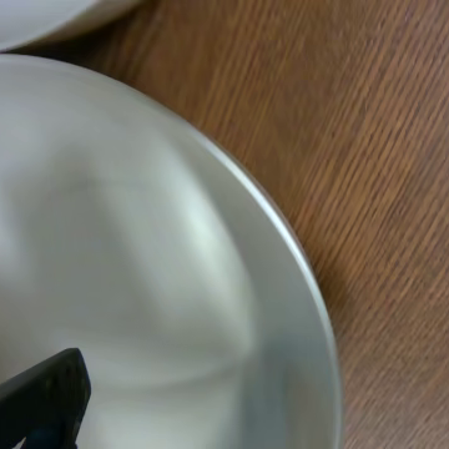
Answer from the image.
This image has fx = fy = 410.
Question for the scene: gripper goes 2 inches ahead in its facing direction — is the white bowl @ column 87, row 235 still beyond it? yes
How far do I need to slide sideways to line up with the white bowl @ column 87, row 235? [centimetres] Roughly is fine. left by 9 centimetres
